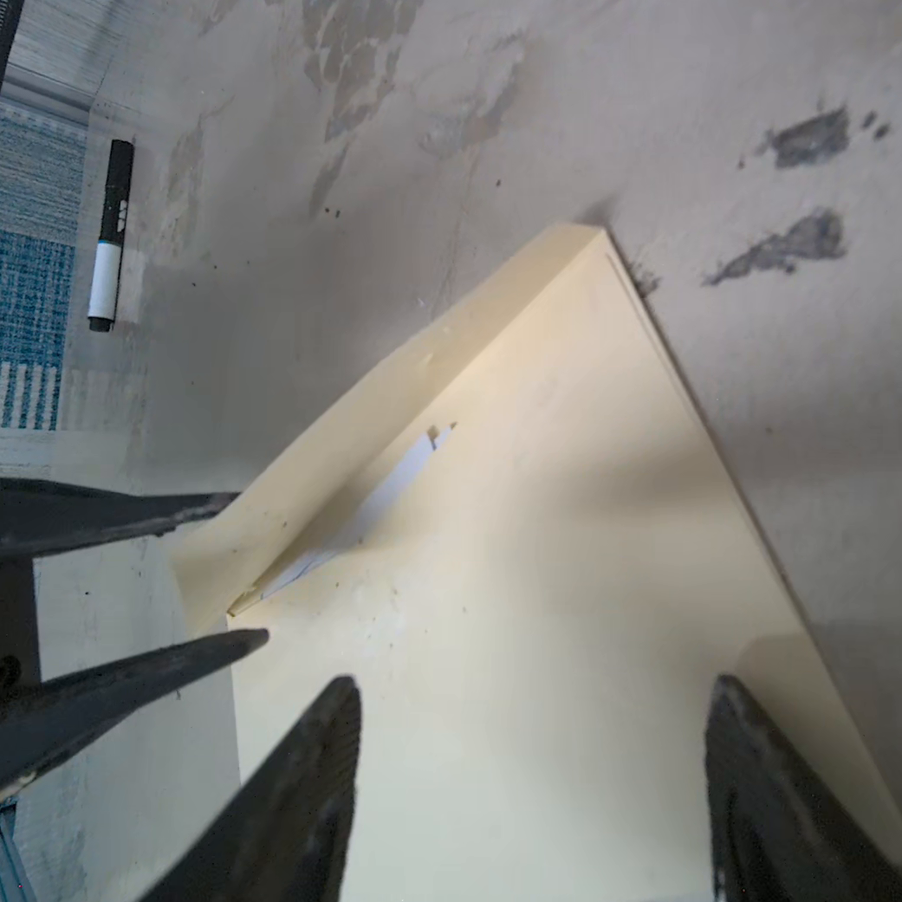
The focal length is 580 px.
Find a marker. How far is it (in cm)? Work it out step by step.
Location: (113, 220)
Edges: (99, 331), (122, 139)
Size in pixels = √((122 − 99)² + (331 − 139)²) = 193 px
True size ≈ 14.9 cm
Depth = focal length × true size / size in pixels = 580 × 14.9 / 193 = 44.8 cm
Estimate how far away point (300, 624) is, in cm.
20.4
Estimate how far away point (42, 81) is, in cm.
69.2
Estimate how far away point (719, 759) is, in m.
0.088
